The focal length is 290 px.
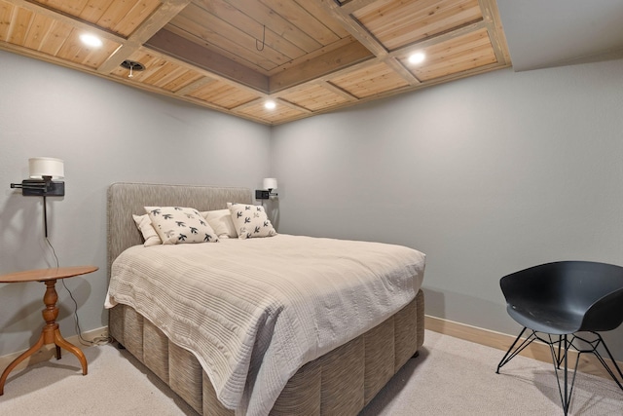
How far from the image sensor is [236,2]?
2.01m

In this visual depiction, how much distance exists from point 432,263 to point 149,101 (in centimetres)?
329

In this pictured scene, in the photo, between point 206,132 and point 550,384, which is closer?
point 550,384

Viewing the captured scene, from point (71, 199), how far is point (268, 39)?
216 centimetres

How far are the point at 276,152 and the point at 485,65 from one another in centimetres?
270

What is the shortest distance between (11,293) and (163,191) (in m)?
1.36

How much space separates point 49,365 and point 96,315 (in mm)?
491

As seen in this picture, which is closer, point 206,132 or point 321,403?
point 321,403

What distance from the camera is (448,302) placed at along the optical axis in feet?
9.05

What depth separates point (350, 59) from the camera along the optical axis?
2.48 meters

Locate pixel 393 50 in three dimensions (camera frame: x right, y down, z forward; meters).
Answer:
(0.65, -1.24, 2.27)

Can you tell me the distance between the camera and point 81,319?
8.26 feet

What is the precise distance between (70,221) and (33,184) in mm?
389

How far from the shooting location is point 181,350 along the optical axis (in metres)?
1.60

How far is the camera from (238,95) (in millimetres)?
3207

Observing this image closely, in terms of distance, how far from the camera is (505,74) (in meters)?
2.47

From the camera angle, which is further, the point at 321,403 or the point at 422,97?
the point at 422,97

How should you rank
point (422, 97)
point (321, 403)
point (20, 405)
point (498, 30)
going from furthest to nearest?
point (422, 97), point (498, 30), point (20, 405), point (321, 403)

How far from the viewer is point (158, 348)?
72.1 inches

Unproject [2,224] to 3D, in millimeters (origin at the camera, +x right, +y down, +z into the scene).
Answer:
(-2298, 123, 2150)

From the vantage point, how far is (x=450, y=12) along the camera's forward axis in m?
1.86

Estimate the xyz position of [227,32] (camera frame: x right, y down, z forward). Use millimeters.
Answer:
(-683, -1421, 2346)

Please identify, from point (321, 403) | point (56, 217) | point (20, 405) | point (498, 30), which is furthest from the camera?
point (56, 217)
